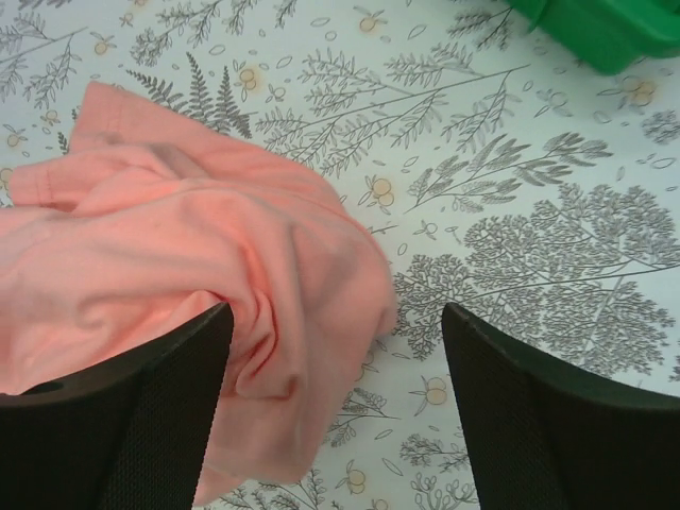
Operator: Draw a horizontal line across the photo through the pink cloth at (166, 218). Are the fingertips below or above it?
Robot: Below
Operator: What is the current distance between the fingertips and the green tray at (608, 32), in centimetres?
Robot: Around 16.8 centimetres
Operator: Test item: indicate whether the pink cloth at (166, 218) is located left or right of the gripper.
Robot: Left
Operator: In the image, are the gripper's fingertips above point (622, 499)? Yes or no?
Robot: Yes
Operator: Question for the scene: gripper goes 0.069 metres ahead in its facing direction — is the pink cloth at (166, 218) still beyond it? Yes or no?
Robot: No
